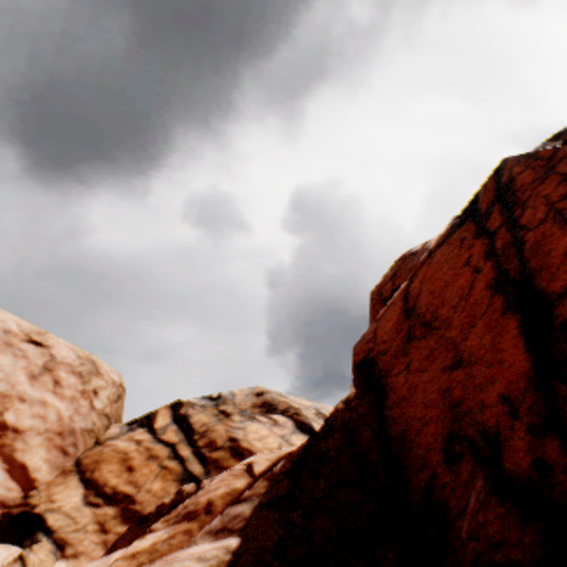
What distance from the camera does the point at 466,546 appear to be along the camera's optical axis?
941cm

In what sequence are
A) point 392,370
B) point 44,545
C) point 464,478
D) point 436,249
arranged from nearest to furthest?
1. point 464,478
2. point 392,370
3. point 436,249
4. point 44,545

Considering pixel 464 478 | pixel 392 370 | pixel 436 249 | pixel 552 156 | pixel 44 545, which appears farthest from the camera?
pixel 44 545

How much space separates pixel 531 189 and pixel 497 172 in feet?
5.52

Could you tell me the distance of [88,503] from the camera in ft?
106

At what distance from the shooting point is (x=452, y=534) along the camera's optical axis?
9745 mm

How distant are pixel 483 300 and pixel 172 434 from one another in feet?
100.0

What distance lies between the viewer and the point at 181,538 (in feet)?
43.7

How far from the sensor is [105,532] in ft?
100

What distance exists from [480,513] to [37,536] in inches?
1126

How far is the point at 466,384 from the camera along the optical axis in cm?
1096

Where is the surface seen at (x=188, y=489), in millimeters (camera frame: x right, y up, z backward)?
(-3033, -6370, -17157)

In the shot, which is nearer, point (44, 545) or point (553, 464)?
point (553, 464)

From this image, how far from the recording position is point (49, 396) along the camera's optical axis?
3674 cm

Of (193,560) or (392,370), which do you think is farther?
(392,370)

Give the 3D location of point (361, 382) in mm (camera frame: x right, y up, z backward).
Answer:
(1878, -2506, -14409)

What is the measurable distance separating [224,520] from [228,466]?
24.3m

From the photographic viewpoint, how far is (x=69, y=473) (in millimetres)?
34268

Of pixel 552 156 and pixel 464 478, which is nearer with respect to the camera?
pixel 464 478

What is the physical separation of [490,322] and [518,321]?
71cm

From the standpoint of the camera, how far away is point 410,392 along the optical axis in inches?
480

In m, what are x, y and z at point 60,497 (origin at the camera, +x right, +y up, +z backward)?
(-13.44, -12.82, -32.38)

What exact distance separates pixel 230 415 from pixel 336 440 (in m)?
28.4
